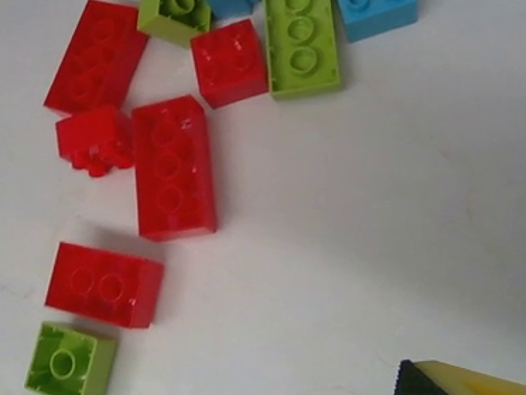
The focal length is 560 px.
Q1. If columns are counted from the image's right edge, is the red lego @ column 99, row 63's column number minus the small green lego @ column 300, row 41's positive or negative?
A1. Positive.

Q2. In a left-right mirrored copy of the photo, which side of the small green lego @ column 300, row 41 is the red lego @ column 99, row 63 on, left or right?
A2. Right.

